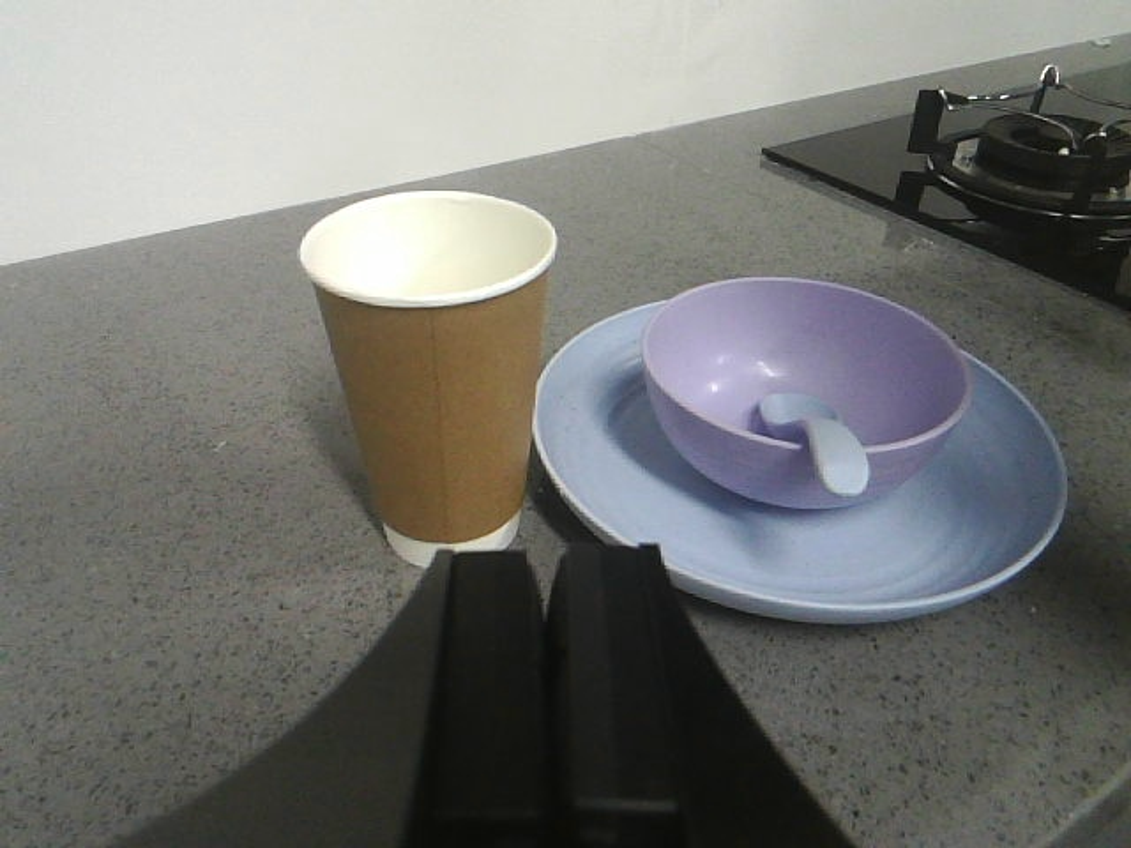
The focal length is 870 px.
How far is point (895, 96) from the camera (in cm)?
90.9
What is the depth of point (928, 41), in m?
0.958
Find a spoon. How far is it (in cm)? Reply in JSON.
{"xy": [834, 446], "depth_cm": 31.9}
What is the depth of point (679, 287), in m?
0.560
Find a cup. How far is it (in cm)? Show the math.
Position in the image: (430, 278)
Opposite edges: (412, 193), (512, 538)
Apparent size = sqrt((512 - 412)^2 + (538 - 193)^2) = 359 px
Physical size ≈ 14.5 cm
Distance = focal length * physical size / apparent size = 870 * 14.5 / 359 = 35.1 cm
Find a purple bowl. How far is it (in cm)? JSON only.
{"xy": [728, 343], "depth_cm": 43.0}
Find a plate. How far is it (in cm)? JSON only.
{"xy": [916, 552], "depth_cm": 35.1}
